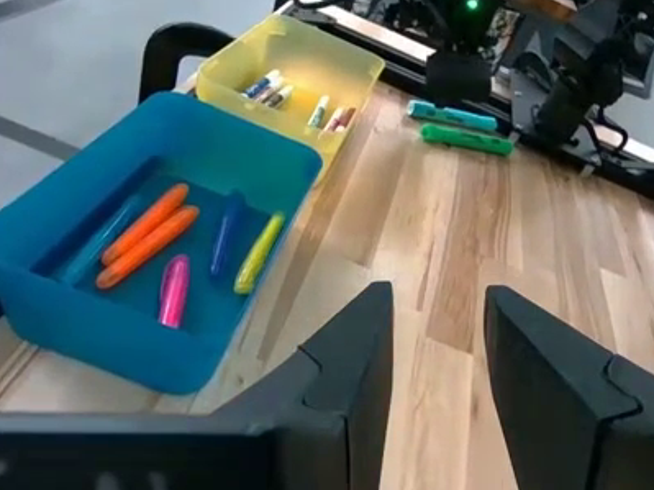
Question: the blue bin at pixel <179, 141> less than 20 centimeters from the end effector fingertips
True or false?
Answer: False.

